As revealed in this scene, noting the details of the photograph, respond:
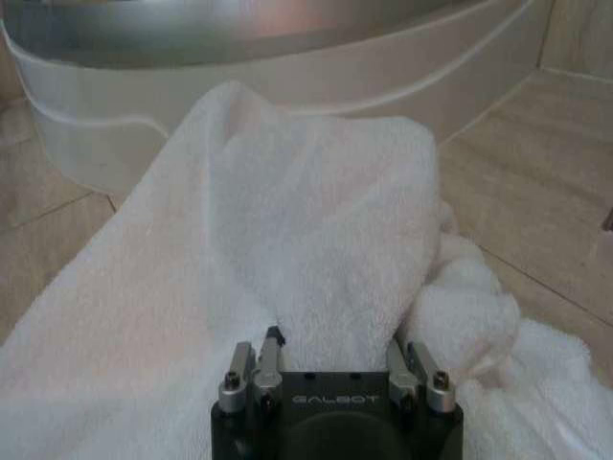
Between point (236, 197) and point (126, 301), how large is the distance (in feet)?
0.335

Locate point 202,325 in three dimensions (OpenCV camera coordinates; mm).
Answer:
(-79, 49, 229)

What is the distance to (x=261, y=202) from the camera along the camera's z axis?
0.249m

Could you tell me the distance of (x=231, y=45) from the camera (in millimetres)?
316

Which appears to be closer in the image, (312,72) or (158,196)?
(158,196)

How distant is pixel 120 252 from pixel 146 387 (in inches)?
3.40

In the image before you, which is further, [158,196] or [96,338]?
[158,196]

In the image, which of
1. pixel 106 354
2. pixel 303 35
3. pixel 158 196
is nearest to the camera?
pixel 106 354

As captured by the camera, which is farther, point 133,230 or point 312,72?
point 312,72

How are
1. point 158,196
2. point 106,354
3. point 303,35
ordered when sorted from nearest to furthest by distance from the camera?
point 106,354 → point 158,196 → point 303,35

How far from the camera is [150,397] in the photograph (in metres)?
0.208

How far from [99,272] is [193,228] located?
0.075 m

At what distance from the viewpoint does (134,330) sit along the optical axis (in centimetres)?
23.0

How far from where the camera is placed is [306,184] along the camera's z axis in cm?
24.0

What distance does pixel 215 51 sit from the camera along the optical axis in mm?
315

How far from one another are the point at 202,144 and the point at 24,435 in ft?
0.668

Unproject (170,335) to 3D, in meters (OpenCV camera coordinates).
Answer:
(-0.102, 0.055, 0.229)

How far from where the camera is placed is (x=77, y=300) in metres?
0.233

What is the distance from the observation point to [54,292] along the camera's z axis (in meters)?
0.233

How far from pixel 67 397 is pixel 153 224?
108 mm

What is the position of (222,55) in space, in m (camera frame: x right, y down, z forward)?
(-0.088, -0.137, 0.314)

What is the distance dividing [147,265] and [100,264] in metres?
0.035

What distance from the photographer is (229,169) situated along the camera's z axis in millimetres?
270
